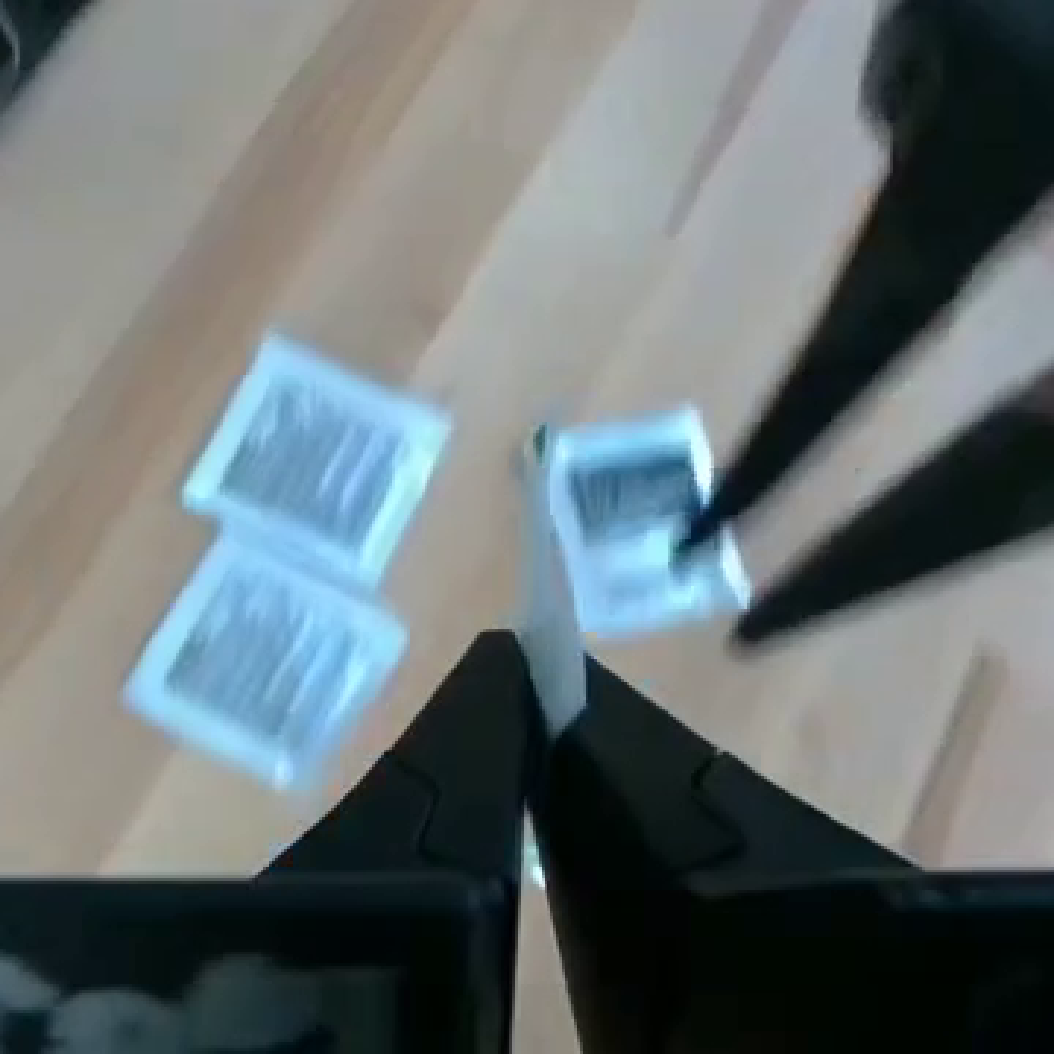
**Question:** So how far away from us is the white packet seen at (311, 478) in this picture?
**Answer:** 10.1 in

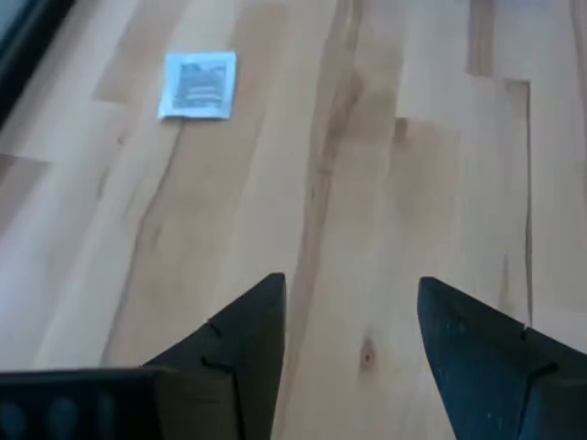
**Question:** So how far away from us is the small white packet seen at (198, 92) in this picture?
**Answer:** 11.0 in

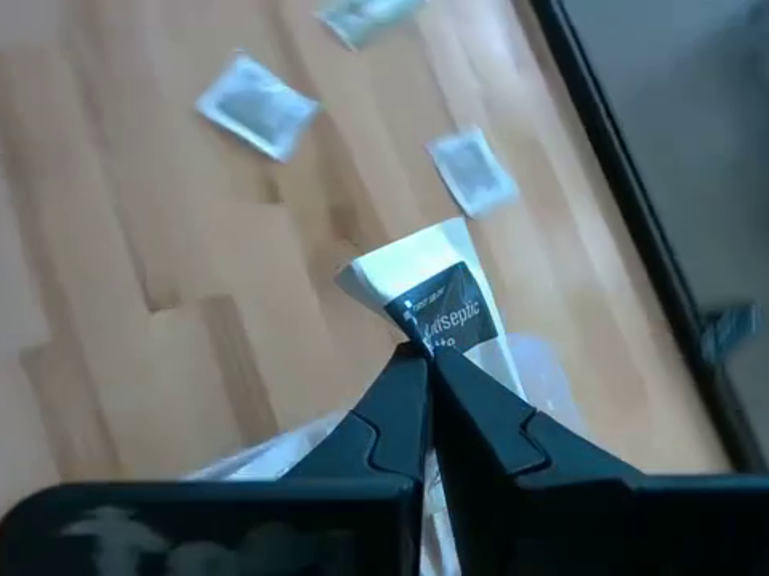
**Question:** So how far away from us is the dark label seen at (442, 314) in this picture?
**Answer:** 4.4 in

